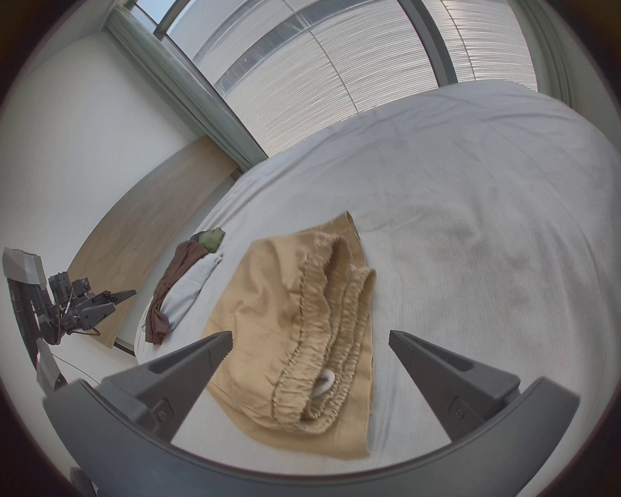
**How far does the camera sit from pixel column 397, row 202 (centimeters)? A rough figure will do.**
21

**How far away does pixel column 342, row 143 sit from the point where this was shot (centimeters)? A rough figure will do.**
49

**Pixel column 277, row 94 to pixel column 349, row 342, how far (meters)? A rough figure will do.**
1.37

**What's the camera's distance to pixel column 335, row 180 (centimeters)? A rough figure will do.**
35

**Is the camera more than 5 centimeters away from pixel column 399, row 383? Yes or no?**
yes

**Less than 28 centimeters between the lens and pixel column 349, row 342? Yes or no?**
yes

